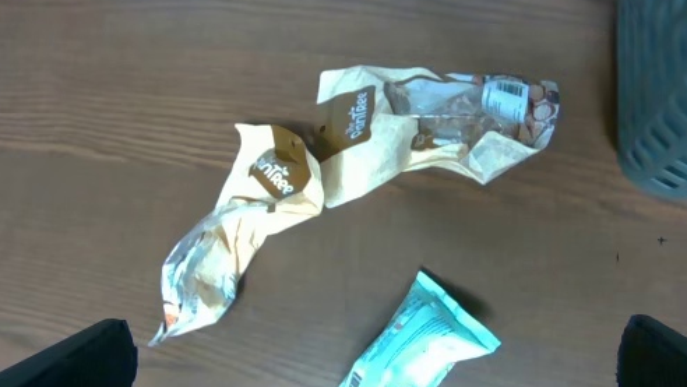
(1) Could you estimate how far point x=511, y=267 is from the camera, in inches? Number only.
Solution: 15.1
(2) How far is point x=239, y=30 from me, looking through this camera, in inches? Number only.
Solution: 20.0
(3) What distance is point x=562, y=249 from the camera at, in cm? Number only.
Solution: 38.0
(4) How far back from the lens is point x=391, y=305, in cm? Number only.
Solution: 38.9
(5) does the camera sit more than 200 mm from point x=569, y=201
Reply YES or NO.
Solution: YES
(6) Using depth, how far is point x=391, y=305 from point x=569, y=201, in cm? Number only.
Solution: 17.8
